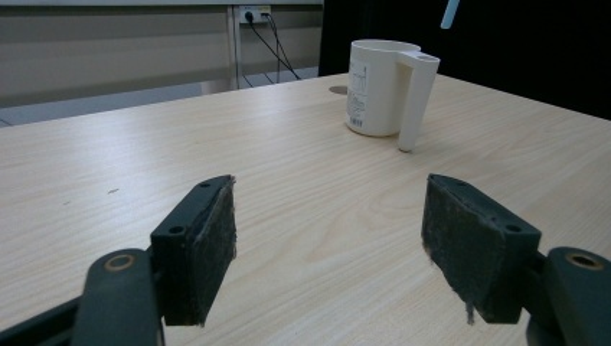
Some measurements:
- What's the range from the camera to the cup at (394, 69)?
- 12.6 inches
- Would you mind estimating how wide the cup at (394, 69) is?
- 3.5 inches
